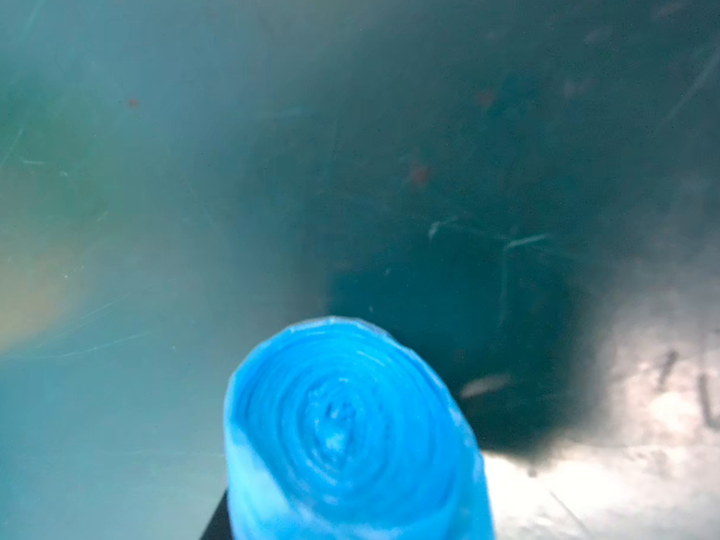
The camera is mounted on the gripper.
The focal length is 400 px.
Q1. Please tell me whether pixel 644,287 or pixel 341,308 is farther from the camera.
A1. Pixel 341,308.

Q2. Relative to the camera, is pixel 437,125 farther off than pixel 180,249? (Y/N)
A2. N.

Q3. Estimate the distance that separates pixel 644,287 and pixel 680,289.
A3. 0.5 centimeters.

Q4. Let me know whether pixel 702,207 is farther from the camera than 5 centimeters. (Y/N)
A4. Y.

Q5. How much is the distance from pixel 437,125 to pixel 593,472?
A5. 7.4 centimeters.

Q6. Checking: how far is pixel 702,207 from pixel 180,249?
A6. 11.4 centimeters.

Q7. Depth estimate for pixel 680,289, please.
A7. 7.8 centimeters.

